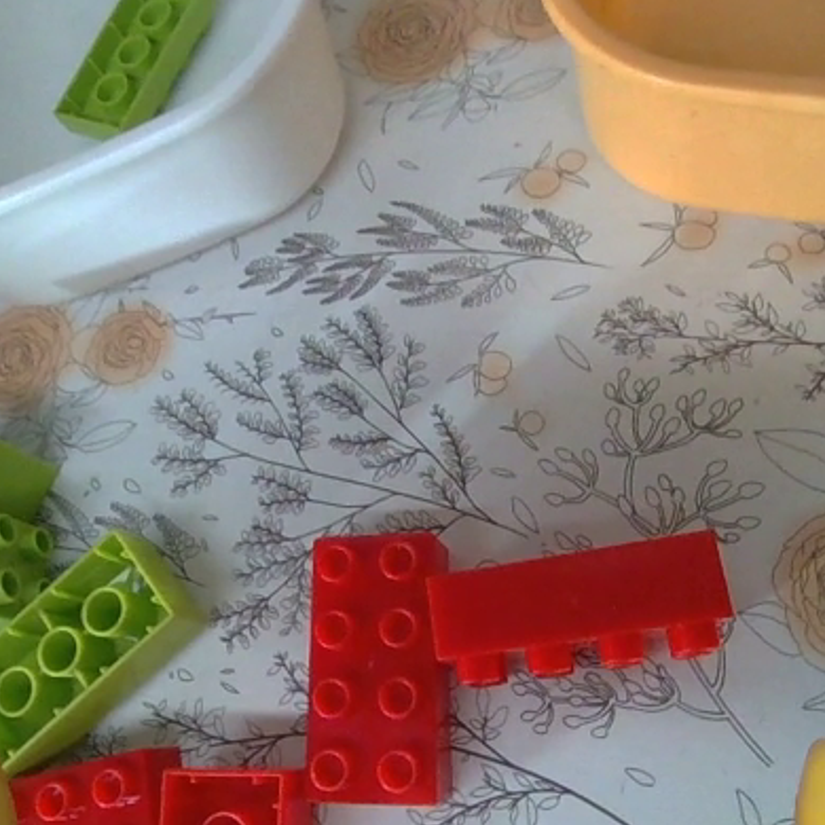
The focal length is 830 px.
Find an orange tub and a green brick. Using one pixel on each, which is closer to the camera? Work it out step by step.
Orange tub: at (777, 92), depth ≈ 16.2 cm
Green brick: at (115, 620), depth ≈ 22.4 cm
Comparison: 16.2 < 22.4
Closer: orange tub
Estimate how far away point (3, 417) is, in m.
0.271
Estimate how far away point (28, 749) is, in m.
0.210
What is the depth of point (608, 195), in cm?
24.0
